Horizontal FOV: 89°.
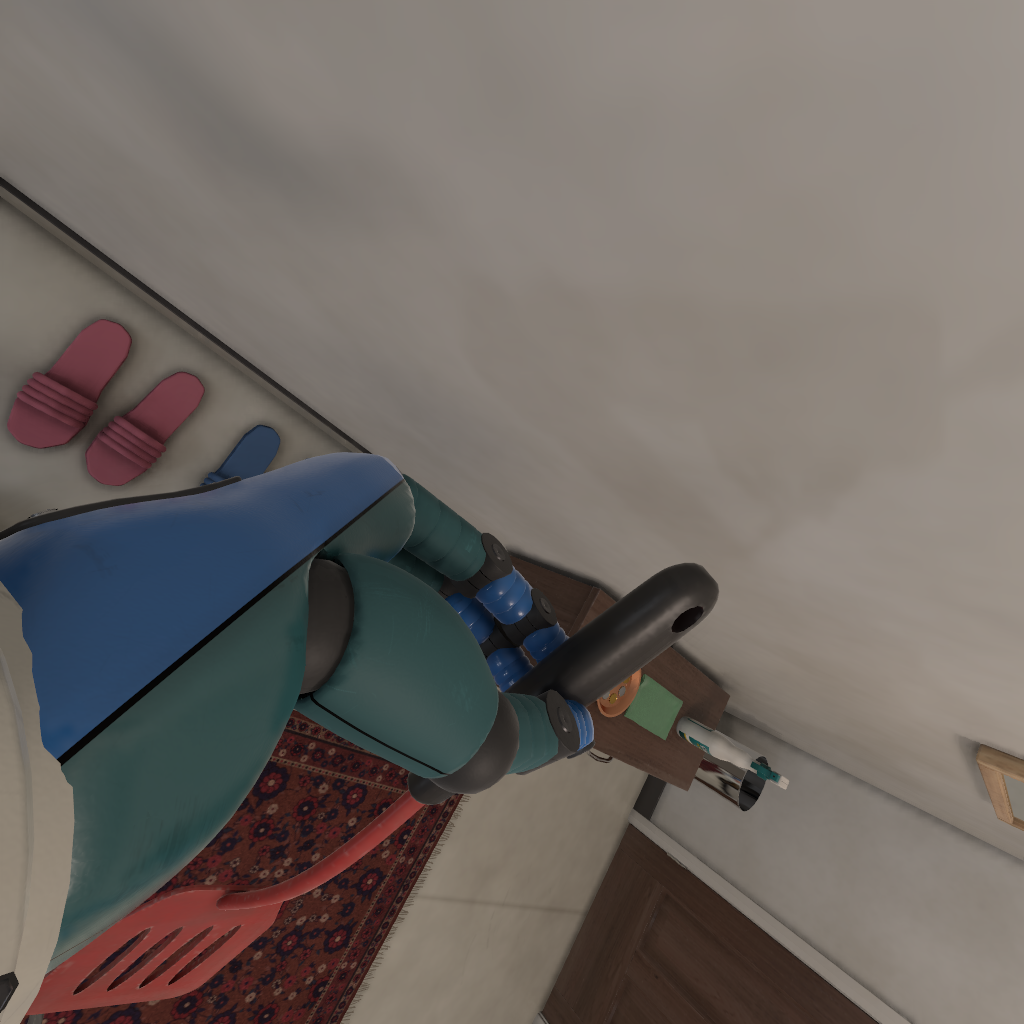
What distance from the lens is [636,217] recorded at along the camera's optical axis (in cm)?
24.7

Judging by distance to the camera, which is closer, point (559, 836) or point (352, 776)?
point (352, 776)

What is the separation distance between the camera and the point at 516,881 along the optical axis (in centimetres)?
184.6

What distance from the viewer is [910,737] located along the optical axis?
34.84 inches

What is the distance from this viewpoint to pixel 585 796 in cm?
201.3

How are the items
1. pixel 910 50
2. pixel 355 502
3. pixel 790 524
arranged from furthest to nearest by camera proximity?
pixel 790 524, pixel 910 50, pixel 355 502

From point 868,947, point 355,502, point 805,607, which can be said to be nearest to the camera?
point 355,502

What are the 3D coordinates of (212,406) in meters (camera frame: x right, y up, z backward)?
(-0.602, 0.212, -1.036)

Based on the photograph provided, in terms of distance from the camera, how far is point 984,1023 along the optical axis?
4.559 ft

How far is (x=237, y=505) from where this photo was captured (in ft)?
0.256

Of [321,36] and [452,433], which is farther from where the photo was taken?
[452,433]

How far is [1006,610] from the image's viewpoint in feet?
1.249

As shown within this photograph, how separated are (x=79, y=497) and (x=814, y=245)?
1162mm

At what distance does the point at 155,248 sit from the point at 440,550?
77.5cm

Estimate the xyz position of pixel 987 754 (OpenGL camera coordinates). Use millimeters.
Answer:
(637, -325, -691)

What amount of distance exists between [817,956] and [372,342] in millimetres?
2237

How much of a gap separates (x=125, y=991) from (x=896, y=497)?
48.8 centimetres

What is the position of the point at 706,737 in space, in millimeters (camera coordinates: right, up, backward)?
(491, -570, -1303)

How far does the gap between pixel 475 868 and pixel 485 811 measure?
7.93 inches

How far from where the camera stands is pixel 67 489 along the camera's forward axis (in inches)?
36.27

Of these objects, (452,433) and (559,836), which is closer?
(452,433)

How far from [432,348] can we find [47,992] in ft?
1.545

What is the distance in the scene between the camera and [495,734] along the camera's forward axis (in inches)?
4.08
